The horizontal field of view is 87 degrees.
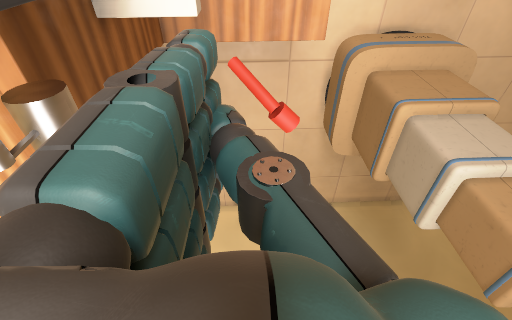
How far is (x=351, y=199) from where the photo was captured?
1803mm

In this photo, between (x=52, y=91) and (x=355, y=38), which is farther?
(x=355, y=38)

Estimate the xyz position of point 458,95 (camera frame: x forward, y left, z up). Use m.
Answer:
(0.863, -0.652, 0.208)

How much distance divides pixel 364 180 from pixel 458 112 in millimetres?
898

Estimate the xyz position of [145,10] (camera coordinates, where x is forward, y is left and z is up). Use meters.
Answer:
(0.371, 0.153, 0.207)

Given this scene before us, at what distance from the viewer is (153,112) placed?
0.247 ft

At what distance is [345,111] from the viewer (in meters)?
1.137

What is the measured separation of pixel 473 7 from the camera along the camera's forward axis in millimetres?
1078

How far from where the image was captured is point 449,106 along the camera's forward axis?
82.5cm

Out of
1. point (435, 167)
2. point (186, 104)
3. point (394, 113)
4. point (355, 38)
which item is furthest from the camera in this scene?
point (355, 38)

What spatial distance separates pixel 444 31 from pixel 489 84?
413 millimetres

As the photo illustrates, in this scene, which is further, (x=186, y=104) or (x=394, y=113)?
(x=394, y=113)

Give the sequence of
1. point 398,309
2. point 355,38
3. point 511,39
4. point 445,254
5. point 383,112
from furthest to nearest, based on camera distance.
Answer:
point 445,254 > point 511,39 > point 355,38 > point 383,112 > point 398,309

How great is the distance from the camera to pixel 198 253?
0.395 ft

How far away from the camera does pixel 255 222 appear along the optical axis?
113mm

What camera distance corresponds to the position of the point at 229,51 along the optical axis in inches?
45.41

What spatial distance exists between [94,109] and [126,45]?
1.537 feet

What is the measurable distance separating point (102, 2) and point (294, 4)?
0.432 meters

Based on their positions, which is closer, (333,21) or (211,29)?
(211,29)

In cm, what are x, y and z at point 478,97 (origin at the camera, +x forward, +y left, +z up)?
(85.2, -70.7, 19.9)

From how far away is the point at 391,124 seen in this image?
87.3 centimetres

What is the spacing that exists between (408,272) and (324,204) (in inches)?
65.21

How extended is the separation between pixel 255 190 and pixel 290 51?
3.844ft
